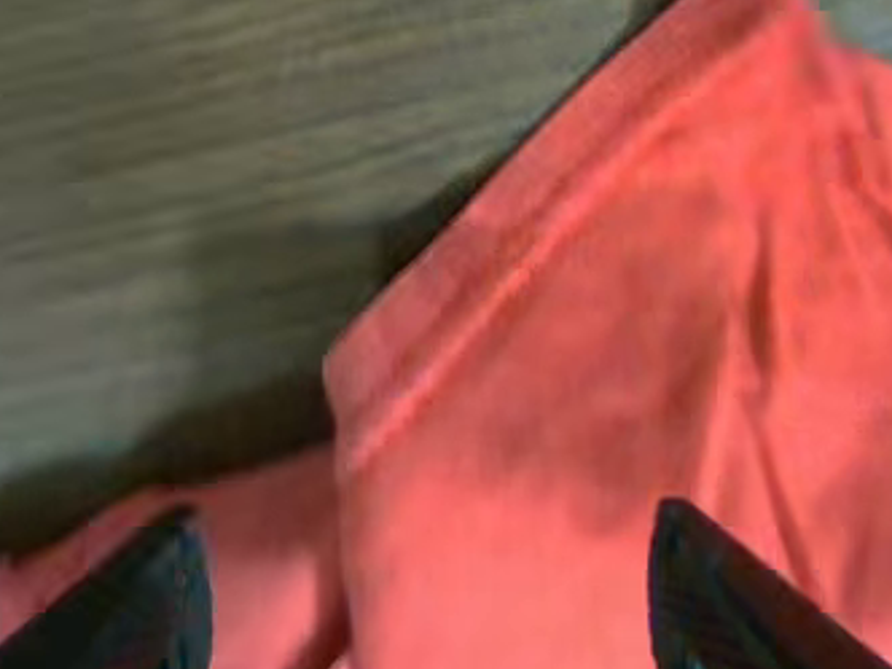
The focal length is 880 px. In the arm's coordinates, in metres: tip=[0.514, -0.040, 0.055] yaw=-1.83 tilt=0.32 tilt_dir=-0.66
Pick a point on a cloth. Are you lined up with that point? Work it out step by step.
Cloth: at (877, 318)
Going straight down, the gripper lands at: (389, 383)
Gap right in the picture ≈ 0.091 m
Gap up in the picture ≈ 0.009 m
Picture right, in the arm's axes = (cos(yaw), sin(yaw)) = (cos(-1.83), sin(-1.83)) = (-0.256, -0.967)
Picture up, in the arm's axes = (-sin(yaw), cos(yaw)) = (0.967, -0.256)
Move = gap right × picture right + gap up × picture up = 0.091 × (-0.256, -0.967) + 0.009 × (0.967, -0.256) = (-0.015, -0.090) m
New position = tip + move = (0.514, -0.040) + (-0.015, -0.090) = (0.499, -0.130) m
Length of the move = √((-0.015)² + (-0.090)²) = 0.091 m
Lined up (within 0.02 m)? 0.091 ≥ 0.02, so no
